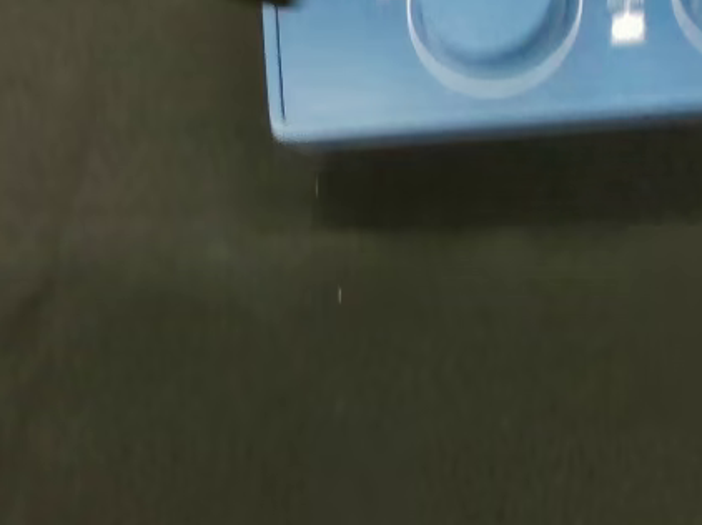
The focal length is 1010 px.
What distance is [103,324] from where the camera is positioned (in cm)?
27.1

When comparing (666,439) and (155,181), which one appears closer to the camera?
(666,439)

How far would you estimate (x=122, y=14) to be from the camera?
0.313m

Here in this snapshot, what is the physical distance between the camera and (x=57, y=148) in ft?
0.976

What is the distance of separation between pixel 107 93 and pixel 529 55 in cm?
12.7

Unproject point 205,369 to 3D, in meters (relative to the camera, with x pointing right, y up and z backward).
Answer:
(-0.037, -0.027, -0.259)

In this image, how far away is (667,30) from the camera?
0.236m

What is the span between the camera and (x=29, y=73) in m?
0.311

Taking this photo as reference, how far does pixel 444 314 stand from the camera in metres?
0.249

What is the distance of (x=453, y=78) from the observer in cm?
24.8

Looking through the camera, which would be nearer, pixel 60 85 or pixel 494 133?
pixel 494 133

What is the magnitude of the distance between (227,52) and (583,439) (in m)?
0.151

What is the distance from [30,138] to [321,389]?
119 millimetres

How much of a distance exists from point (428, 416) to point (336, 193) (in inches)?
2.61

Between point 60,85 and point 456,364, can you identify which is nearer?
point 456,364

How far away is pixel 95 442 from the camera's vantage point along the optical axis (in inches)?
10.15

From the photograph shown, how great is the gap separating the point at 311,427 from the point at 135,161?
0.095 metres

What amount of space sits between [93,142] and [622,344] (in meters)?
0.158

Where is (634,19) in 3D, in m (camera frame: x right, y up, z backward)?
(0.067, 0.057, -0.239)

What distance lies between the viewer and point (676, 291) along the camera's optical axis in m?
0.237

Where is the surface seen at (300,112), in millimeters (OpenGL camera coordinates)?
(-13, 38, -257)
